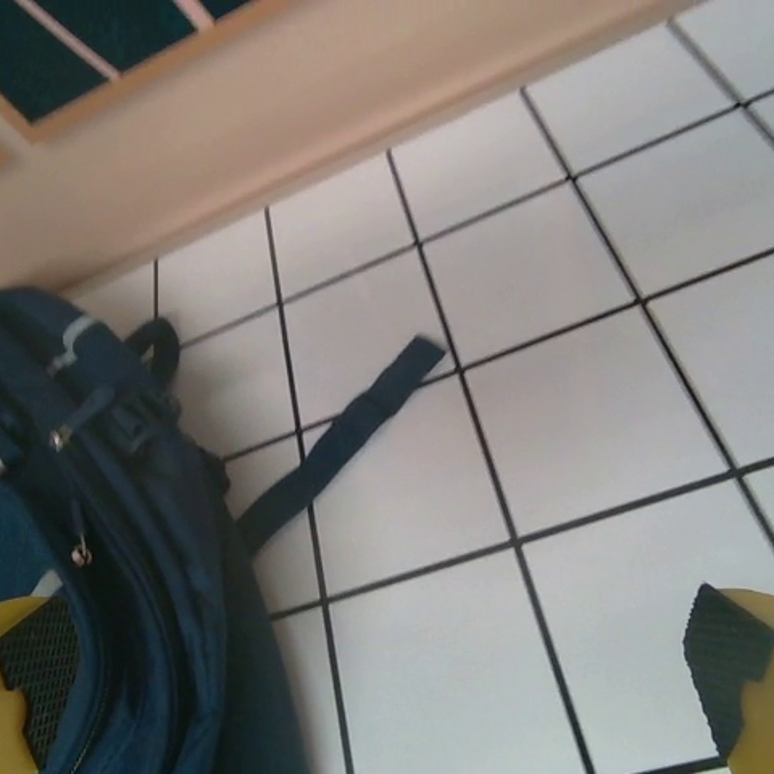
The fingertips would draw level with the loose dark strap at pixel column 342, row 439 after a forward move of 23.9 cm.
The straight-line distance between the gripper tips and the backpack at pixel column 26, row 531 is 24.0 cm.
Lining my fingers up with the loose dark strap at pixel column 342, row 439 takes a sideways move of 1.6 cm left.
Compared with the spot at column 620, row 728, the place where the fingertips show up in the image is higher.
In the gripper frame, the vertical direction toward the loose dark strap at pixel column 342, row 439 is down.
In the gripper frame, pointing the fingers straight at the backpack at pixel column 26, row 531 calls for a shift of 15.1 cm left and 10.6 cm down.
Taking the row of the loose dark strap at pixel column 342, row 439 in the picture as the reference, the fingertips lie below it.
